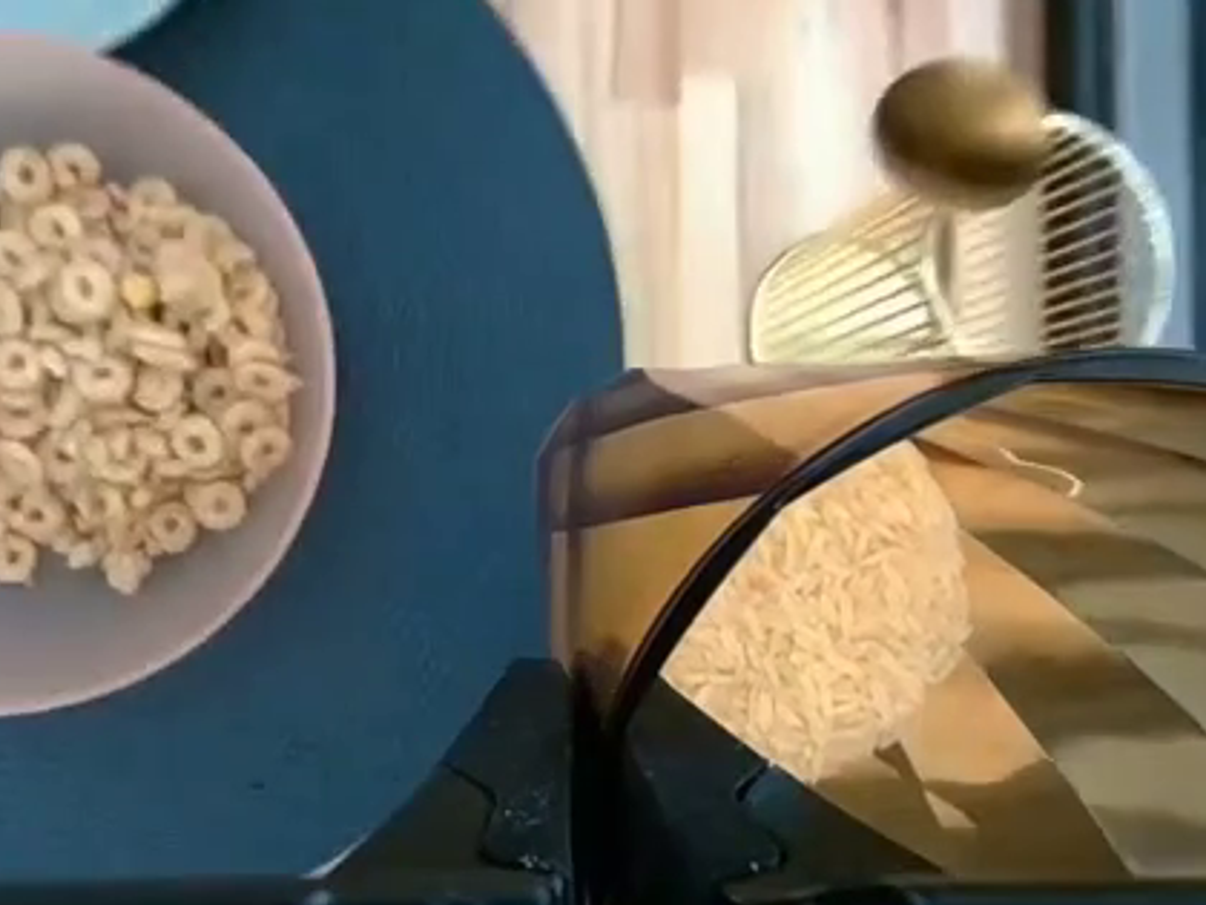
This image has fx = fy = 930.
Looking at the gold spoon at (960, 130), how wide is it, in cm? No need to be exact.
Approx. 4 centimeters
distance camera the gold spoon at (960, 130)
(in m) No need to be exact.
Approx. 0.22 meters
